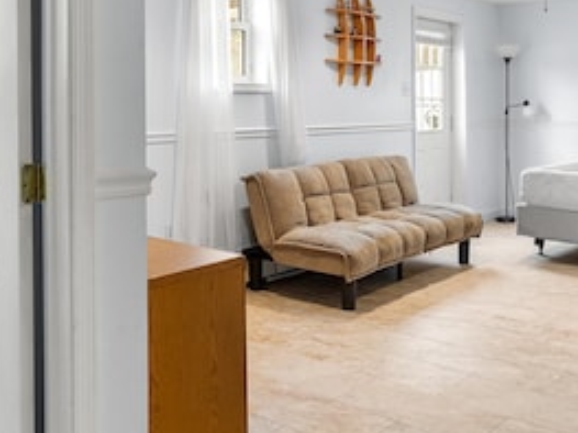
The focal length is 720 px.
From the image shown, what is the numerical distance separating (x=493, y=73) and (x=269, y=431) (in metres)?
5.89

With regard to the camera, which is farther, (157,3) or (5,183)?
(157,3)

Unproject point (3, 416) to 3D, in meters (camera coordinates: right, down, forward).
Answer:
(-0.66, 0.46, 1.69)

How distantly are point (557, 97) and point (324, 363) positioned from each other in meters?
5.16

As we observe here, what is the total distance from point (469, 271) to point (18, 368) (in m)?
4.21

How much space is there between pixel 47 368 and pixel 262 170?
11.2 ft

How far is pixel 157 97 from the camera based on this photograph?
14.1ft

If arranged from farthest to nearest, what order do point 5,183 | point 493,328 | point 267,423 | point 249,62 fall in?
point 249,62 > point 493,328 > point 267,423 > point 5,183

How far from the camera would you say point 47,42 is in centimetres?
153

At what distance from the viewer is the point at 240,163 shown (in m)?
4.91

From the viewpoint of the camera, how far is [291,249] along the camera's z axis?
4487 millimetres

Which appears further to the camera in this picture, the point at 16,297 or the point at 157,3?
the point at 157,3

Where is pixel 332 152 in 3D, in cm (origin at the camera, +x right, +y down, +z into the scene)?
(34, -52, 566)

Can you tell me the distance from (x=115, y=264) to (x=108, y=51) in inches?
19.0

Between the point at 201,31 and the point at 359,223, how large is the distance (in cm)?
164

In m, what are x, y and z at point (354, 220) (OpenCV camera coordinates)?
(0.45, 0.02, 4.95)

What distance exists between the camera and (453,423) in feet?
9.37

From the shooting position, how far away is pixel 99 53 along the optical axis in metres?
1.54

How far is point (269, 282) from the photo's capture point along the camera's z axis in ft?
16.6

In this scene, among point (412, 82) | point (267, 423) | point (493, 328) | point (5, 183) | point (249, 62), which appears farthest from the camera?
point (412, 82)

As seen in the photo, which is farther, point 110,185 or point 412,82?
point 412,82

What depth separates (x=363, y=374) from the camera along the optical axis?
3.36 m

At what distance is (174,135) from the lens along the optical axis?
4.41m
